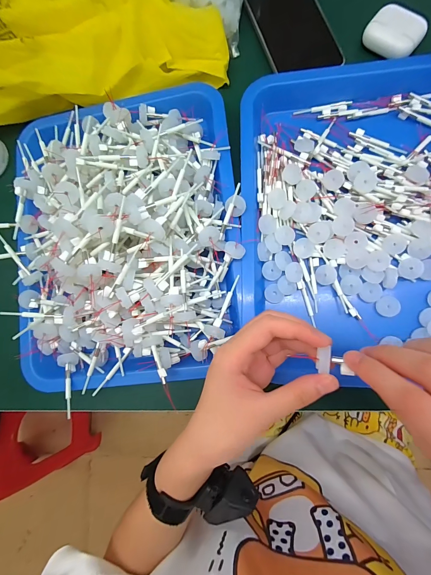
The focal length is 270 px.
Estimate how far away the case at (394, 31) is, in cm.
29.9
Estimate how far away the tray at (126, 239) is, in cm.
28.6
